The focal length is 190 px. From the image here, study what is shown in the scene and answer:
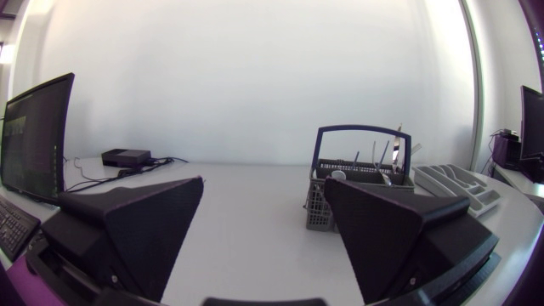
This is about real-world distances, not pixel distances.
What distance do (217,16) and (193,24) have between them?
0.377ft

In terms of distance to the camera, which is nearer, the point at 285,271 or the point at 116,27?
the point at 285,271

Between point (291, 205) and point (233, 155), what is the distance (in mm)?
409

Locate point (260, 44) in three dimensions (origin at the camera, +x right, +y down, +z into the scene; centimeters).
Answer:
(-1.5, -39.2, 73.7)

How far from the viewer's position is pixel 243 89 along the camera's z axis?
770 mm

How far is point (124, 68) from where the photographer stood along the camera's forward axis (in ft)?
2.478

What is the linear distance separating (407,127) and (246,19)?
0.920m

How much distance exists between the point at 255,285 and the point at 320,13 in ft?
3.110

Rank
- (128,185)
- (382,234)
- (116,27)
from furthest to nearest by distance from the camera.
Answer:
(116,27)
(128,185)
(382,234)

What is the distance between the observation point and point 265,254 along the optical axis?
0.296 metres

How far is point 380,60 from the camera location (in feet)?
2.392

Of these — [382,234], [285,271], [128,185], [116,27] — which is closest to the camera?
[382,234]

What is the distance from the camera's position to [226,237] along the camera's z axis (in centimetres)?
34.0

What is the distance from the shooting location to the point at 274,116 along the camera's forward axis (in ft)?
2.578

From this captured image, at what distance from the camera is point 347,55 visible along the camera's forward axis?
0.733m

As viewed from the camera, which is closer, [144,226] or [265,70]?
[144,226]

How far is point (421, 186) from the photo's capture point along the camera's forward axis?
0.508m

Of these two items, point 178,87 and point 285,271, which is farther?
point 178,87

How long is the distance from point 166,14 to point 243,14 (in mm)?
394

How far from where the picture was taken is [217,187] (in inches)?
22.51

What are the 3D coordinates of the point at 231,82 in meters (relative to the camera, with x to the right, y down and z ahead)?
(-0.134, -0.234, 0.766)

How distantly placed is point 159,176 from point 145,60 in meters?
0.562

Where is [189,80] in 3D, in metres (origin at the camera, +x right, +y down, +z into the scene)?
(-0.321, -0.253, 0.766)
